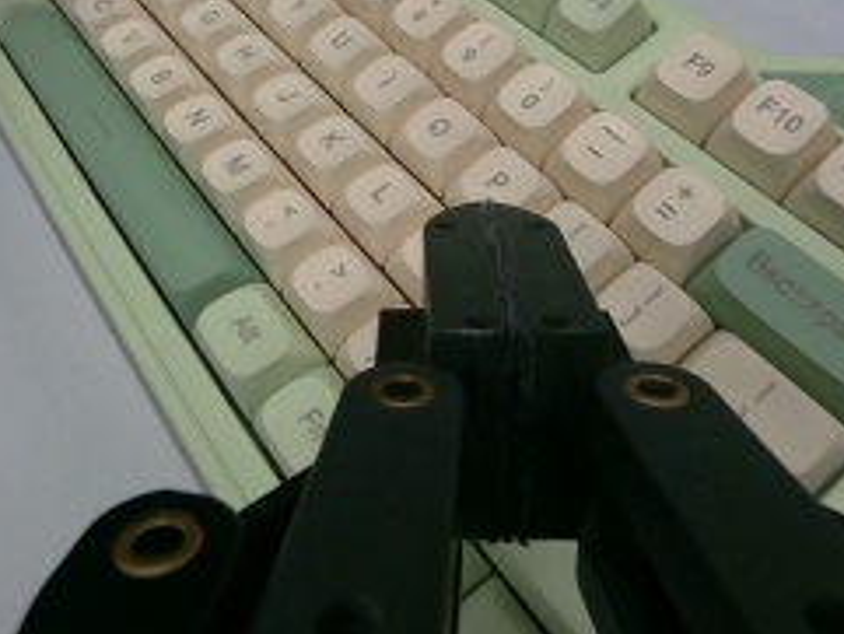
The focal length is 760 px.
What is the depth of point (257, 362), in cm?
13.7
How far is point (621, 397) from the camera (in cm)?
6.6
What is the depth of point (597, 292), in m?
0.137
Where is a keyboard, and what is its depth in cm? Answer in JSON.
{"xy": [292, 50], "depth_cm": 18.7}
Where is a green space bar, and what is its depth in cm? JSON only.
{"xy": [194, 260], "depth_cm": 15.2}
